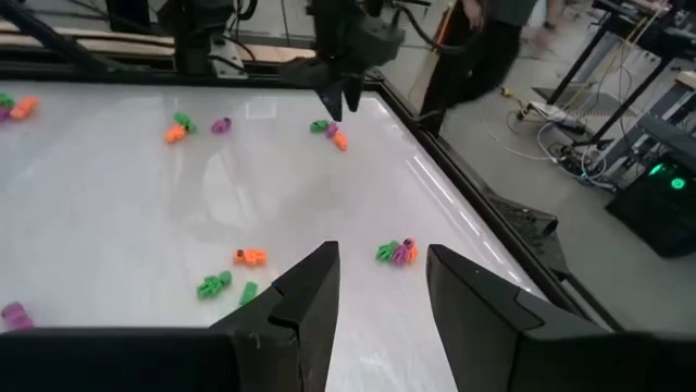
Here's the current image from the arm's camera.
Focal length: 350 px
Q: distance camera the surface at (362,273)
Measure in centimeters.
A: Close to 41.5 centimeters.
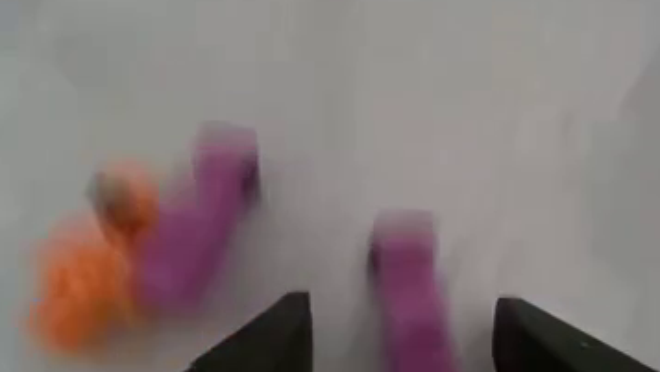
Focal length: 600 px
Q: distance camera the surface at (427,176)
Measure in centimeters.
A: Close to 12.4 centimeters.
